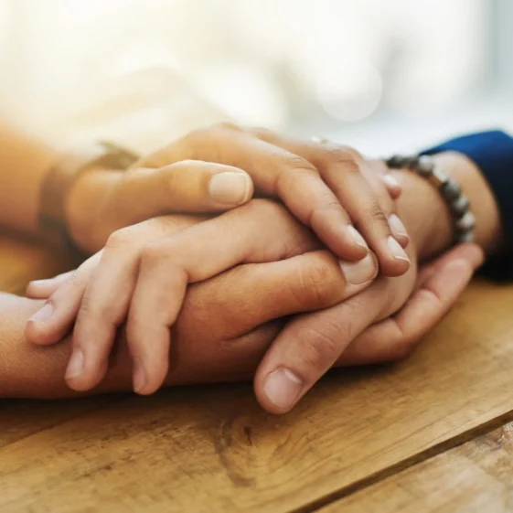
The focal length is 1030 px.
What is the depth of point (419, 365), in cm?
40.9
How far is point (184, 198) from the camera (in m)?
0.41
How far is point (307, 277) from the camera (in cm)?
38.2
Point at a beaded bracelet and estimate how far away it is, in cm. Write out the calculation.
Location: (444, 189)
Opposite edges: (401, 155), (474, 238)
Size in pixels = sqrt((474 - 401)**2 + (238 - 155)**2) = 111 px
Actual size ~ 5.2 cm
Depth = focal length * actual size / size in pixels = 1030 * 5.2 / 111 = 48.3 cm
